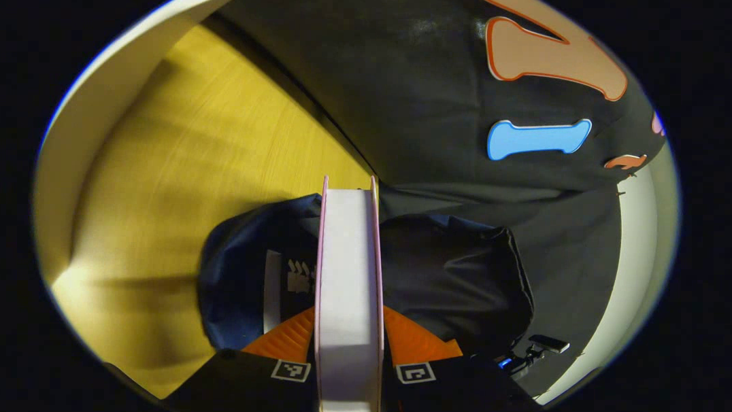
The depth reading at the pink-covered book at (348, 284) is 0.111 metres.
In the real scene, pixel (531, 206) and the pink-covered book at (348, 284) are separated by 0.902 metres, point to point.
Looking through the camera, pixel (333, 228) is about 0.131 metres away.
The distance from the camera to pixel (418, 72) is 0.259 metres.
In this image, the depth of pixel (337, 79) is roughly 0.301 metres.
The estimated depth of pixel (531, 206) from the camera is 0.696 metres.
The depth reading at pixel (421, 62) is 0.236 metres.
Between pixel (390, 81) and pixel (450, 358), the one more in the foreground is pixel (450, 358).
